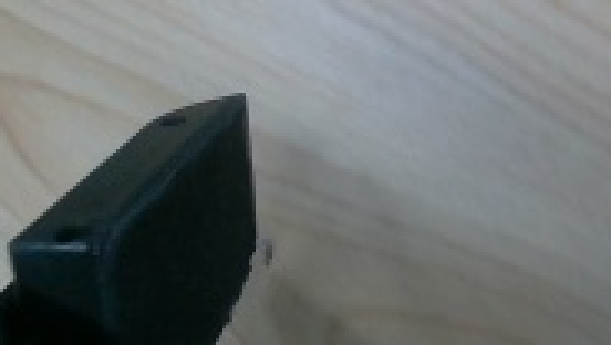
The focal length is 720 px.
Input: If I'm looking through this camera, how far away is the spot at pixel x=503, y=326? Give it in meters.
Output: 0.106 meters.
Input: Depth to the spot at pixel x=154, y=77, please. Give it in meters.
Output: 0.134 meters.
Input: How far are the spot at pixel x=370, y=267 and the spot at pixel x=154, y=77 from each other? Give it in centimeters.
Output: 5.2 centimeters.
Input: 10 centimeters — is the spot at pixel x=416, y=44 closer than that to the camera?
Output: Nope.
